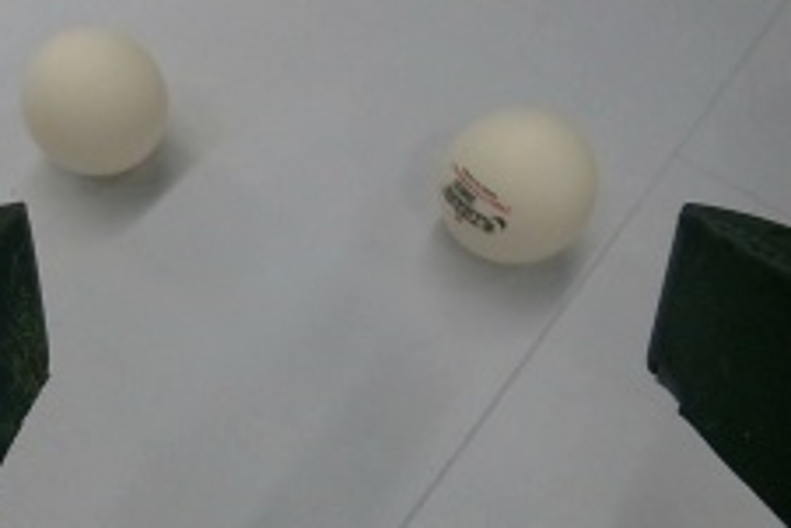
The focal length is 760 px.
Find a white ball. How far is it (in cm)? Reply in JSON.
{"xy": [92, 85], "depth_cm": 19.7}
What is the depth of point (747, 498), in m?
0.18
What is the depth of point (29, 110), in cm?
20.3
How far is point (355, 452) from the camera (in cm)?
18.2
